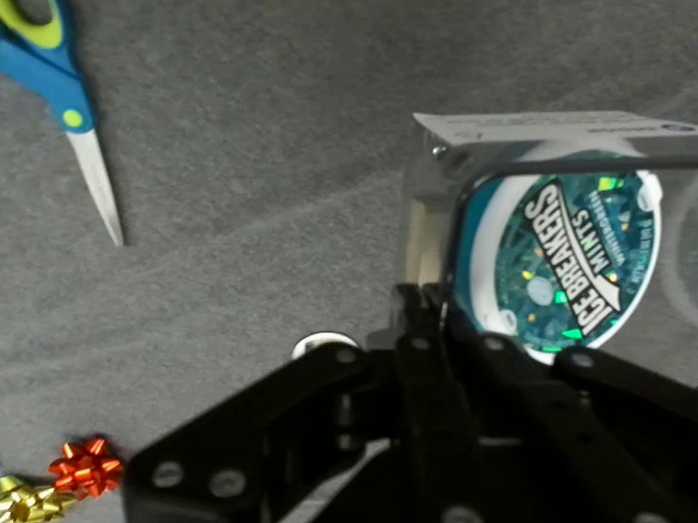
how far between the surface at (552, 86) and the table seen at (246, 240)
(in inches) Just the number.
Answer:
8.4
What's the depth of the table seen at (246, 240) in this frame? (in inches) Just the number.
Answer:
14.2
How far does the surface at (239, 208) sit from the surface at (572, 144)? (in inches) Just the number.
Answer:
9.0
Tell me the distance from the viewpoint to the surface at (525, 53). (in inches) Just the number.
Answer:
11.9
